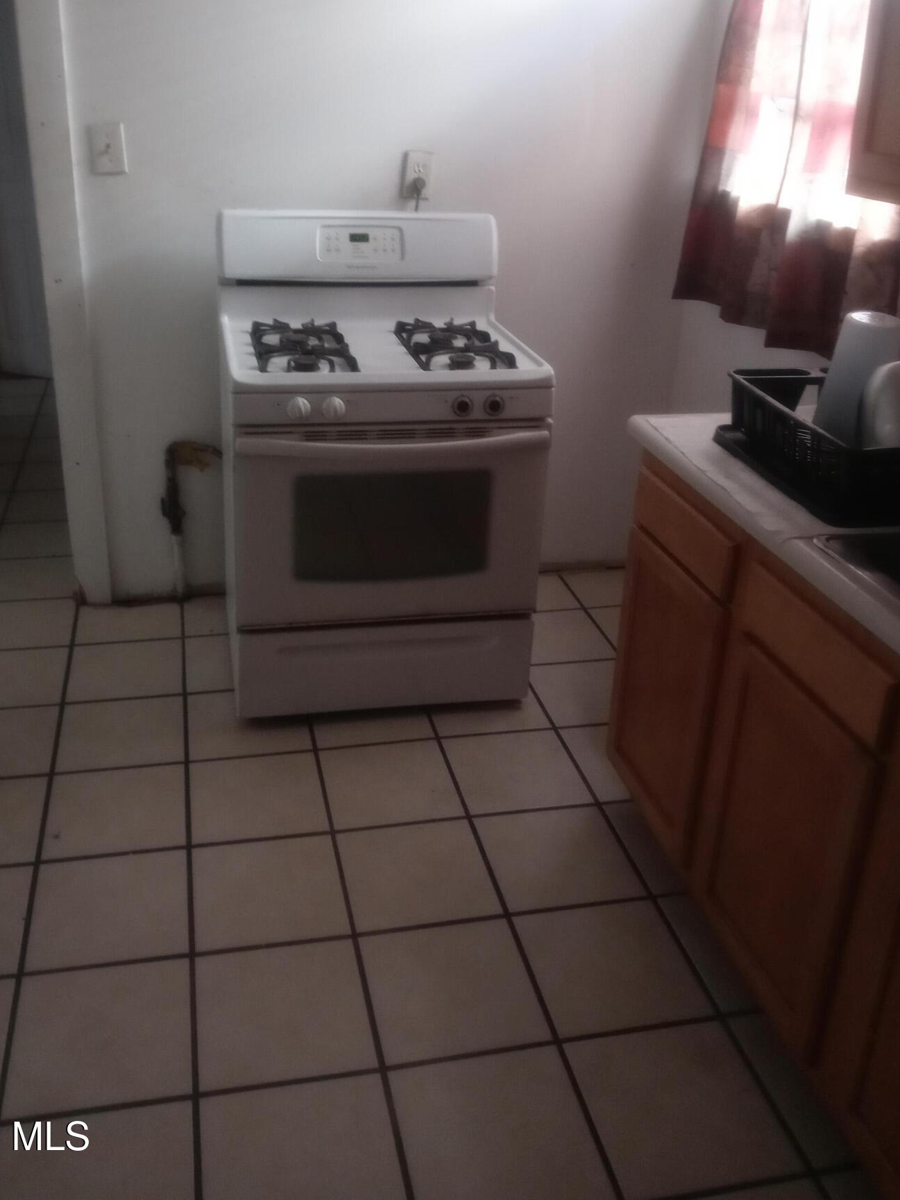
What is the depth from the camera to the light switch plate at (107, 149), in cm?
297.3
